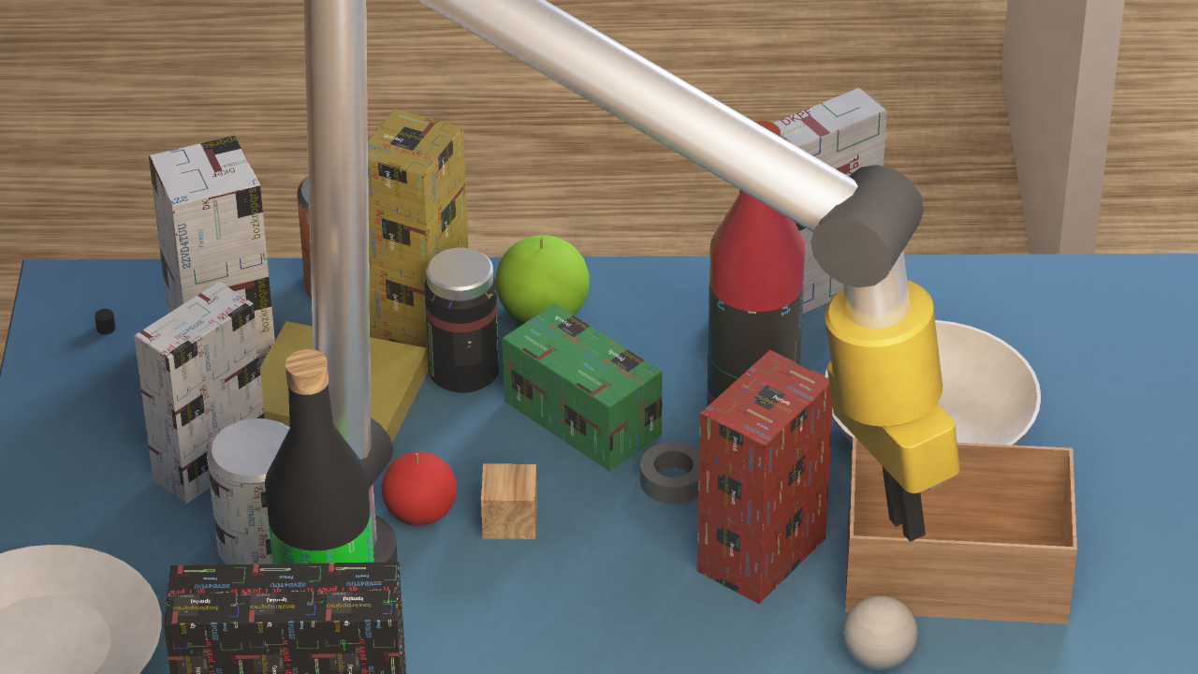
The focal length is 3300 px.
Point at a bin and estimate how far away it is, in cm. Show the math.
Location: (971, 537)
Opposite edges: (848, 525), (1075, 536)
Size in the image = sqrt((1075 - 848)^2 + (536 - 525)^2) = 227 px
Real size ≈ 18.9 cm
Distance = focal length * real size / size in the image = 3300 * 18.9 / 227 = 274.8 cm
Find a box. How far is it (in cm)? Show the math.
Location: (582, 387)
Opposite edges: (505, 336), (658, 436)
Size in the image = sqrt((658 - 505)^2 + (436 - 336)^2) = 183 px
Real size ≈ 15.1 cm
Distance = focal length * real size / size in the image = 3300 * 15.1 / 183 = 272.3 cm
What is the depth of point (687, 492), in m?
2.67
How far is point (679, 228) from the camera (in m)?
4.13
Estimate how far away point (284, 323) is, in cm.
281.3
